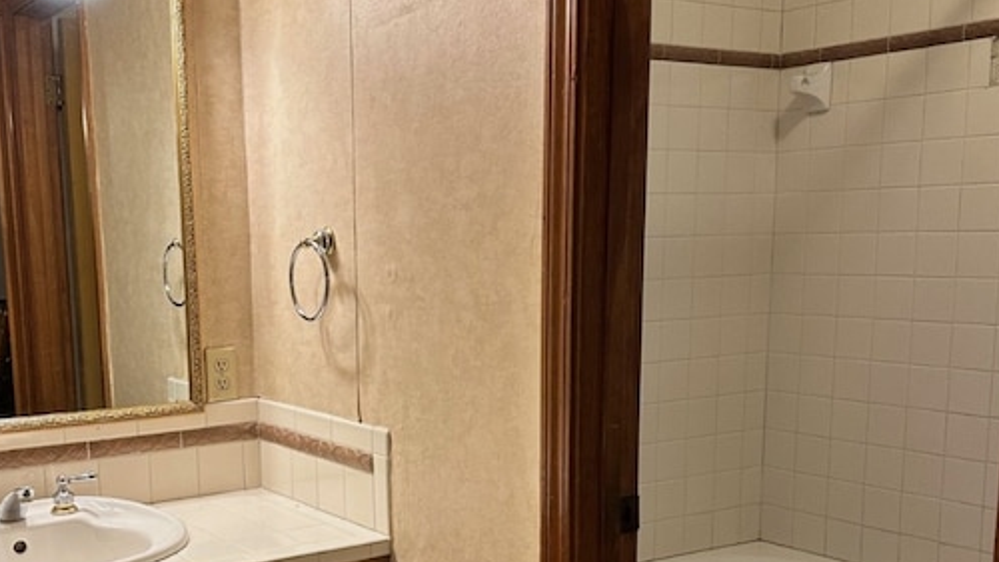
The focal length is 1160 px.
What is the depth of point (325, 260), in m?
2.338
